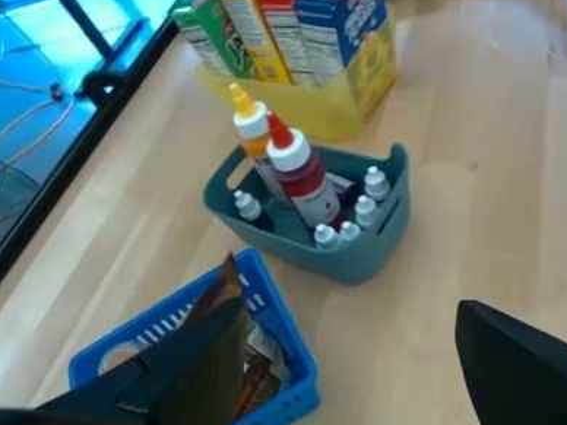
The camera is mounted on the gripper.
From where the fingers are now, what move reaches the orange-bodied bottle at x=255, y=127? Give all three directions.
left: 2.0 inches / up: 0.4 inches / forward: 10.5 inches
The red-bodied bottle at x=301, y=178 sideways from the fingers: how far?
left: 0.6 inches
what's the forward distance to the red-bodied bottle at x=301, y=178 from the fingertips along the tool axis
9.1 inches
